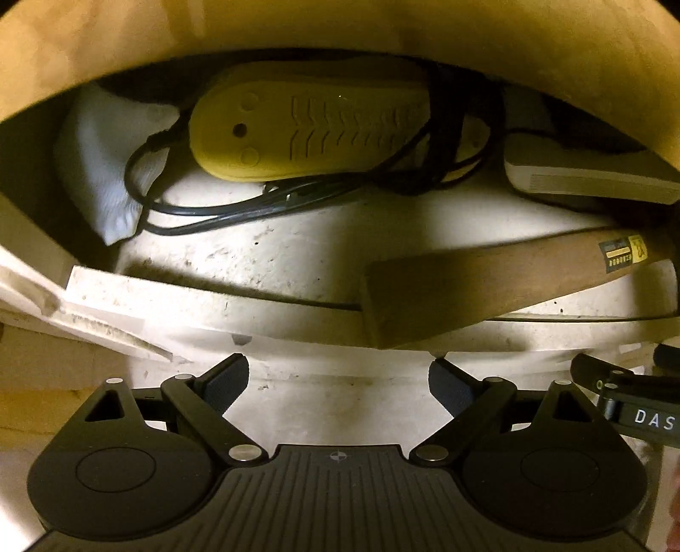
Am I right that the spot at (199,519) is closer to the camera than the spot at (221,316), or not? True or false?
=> True
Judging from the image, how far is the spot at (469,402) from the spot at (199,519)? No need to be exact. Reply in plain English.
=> About 90 mm.
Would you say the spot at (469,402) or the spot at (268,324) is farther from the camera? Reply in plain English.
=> the spot at (268,324)
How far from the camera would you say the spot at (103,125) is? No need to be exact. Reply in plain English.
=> The depth is 91 mm.
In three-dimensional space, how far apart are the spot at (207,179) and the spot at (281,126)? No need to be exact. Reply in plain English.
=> My estimate is 58 mm.
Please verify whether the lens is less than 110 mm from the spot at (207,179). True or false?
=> False
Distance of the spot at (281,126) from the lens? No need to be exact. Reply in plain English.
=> About 109 mm from the camera.
